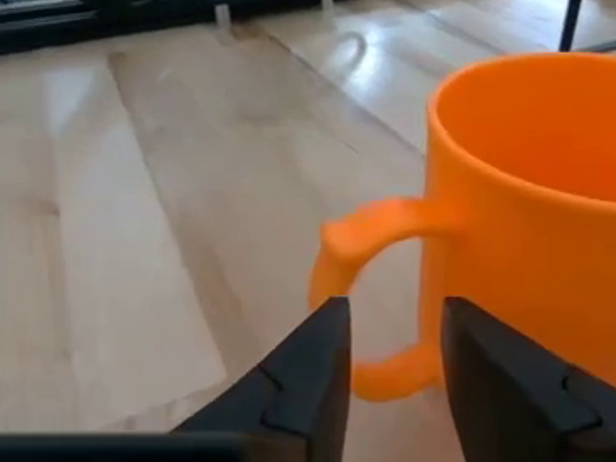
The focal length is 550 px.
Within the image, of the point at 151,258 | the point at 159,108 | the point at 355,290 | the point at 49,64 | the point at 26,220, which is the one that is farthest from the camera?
the point at 49,64

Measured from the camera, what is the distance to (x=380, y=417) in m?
0.17

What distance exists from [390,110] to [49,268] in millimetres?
213

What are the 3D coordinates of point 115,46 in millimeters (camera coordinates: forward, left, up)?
(477, 162, 157)

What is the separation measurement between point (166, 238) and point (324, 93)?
6.76 inches

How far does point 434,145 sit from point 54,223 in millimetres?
212

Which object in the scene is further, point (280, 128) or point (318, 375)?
point (280, 128)

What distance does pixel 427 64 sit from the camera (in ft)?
1.34

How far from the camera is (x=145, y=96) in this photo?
38.3 centimetres

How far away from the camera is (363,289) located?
0.22 meters

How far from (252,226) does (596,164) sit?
0.506ft

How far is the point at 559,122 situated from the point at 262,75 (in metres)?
0.30

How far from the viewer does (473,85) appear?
138 mm

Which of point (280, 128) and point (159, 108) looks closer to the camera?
point (280, 128)

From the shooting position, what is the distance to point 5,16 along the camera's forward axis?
0.50 meters

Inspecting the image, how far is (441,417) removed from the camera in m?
0.17

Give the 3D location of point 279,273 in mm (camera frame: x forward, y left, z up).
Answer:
(227, 11, -18)

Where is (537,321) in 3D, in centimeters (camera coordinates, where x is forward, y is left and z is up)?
(10.3, -4.4, -1.7)

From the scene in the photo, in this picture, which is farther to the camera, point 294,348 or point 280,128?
point 280,128

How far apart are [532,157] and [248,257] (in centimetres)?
12.9

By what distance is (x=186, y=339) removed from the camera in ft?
0.66

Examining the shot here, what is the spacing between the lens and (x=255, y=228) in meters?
0.25

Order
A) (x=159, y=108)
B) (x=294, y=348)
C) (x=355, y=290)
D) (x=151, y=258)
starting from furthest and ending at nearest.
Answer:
(x=159, y=108) > (x=151, y=258) > (x=355, y=290) > (x=294, y=348)
